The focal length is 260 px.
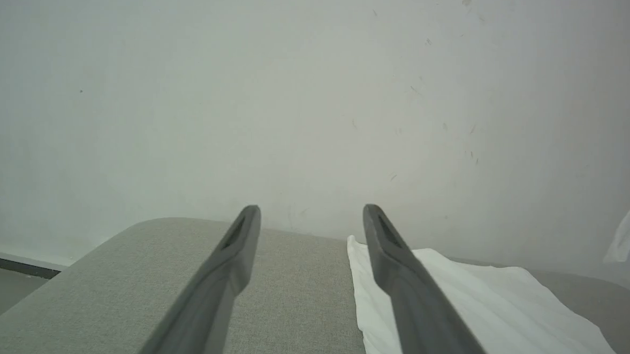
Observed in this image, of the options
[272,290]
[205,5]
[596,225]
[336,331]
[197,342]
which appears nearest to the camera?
[197,342]

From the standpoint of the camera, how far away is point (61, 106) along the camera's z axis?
0.61m

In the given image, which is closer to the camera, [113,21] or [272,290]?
[272,290]

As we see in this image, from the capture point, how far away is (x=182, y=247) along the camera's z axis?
429 mm

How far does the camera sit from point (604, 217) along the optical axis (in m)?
0.62

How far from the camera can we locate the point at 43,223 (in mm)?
725

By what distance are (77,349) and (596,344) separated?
0.61 m

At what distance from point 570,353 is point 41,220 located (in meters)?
1.16

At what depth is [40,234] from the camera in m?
0.74

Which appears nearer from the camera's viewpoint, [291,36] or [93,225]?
[291,36]

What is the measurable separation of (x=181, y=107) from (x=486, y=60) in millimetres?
667

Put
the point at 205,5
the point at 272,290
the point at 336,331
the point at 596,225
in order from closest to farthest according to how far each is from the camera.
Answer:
the point at 336,331 < the point at 272,290 < the point at 205,5 < the point at 596,225

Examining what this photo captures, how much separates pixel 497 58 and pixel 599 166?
0.37m

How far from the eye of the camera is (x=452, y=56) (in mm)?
534

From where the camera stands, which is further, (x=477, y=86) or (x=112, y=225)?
(x=112, y=225)

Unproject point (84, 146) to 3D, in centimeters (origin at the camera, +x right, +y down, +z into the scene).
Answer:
(-56.6, -7.4, 64.3)

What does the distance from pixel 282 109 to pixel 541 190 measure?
0.64 m

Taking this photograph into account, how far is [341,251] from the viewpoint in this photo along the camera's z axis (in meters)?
0.48

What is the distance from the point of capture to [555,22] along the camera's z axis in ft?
1.65

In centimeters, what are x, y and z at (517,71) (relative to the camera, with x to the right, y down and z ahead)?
(42.9, -22.4, 53.4)

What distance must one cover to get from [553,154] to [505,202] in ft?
0.50

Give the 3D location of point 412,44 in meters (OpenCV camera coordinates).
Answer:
(0.201, -0.273, 0.532)

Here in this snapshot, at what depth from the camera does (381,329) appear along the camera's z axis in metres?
0.29
